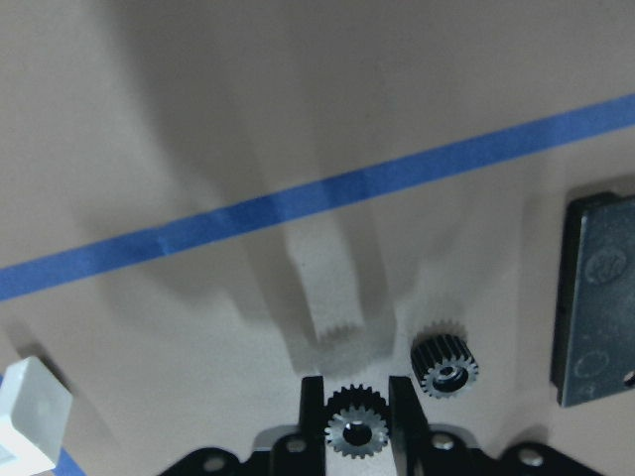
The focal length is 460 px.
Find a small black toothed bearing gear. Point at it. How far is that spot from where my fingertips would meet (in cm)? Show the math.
Where the fingertips would meet: at (355, 404), depth ≈ 16.0 cm
Small black toothed bearing gear: at (444, 364), depth ≈ 15.7 cm
Forward = object depth - fingertip depth = 15.7 - 16.0 = -0.3 cm
Right of the fingertips ≈ 3.0 cm
Down from the fingertips ≈ -1.5 cm
Distance = √(forward² + right² + down²) = √((-0.3)² + 3.0² + (-1.5)²) = 3.4 cm
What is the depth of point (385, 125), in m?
0.125
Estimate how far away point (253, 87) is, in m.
0.115
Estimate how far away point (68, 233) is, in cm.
12.7
